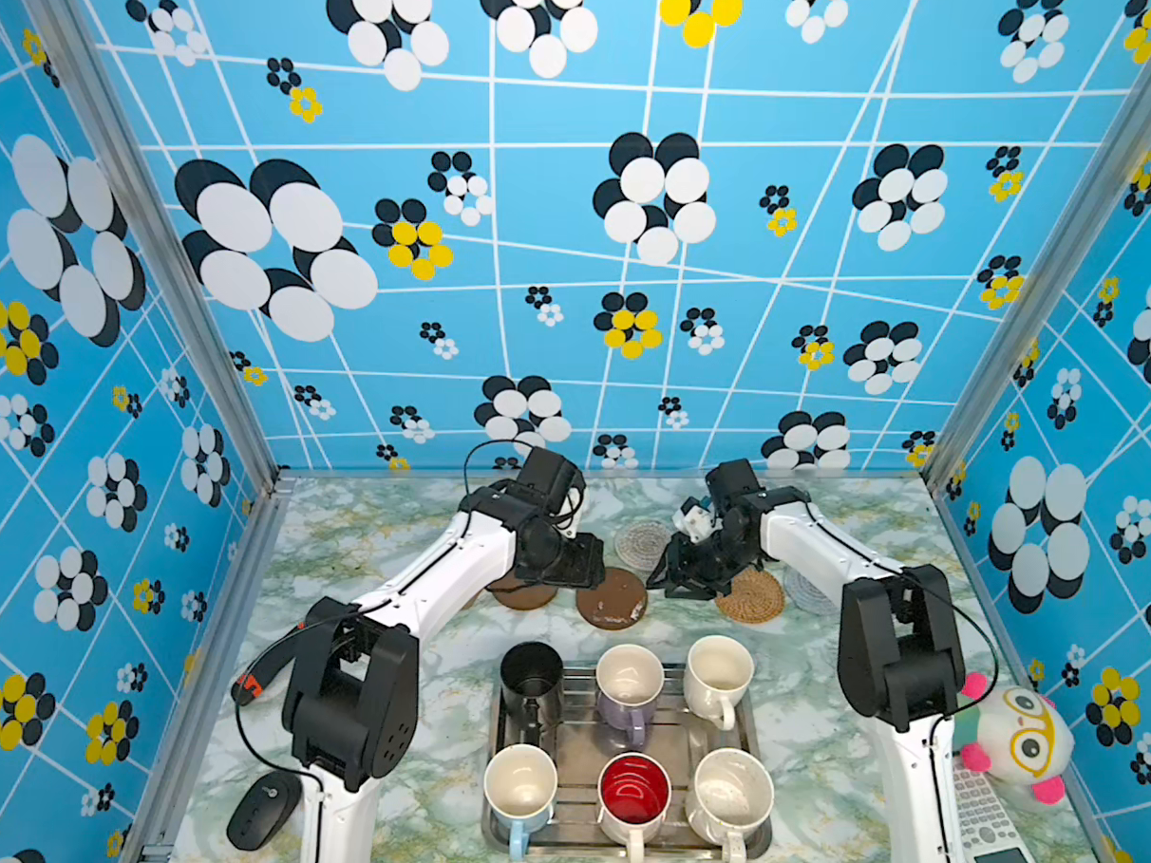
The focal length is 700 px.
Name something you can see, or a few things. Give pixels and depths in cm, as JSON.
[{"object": "white mug blue handle", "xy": [519, 785], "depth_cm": 87.5}, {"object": "metal tray", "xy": [634, 760], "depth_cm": 82.4}, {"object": "white mug", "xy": [732, 795], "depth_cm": 86.6}, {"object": "purple mug", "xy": [630, 682], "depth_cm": 96.2}, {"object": "white calculator", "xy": [984, 818], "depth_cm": 84.1}, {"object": "red inside mug", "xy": [634, 786], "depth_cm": 86.4}]
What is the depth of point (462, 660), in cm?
100.8
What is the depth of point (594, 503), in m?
1.19
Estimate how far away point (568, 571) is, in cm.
85.4
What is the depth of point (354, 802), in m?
0.57
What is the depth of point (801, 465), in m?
1.26
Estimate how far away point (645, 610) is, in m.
1.05
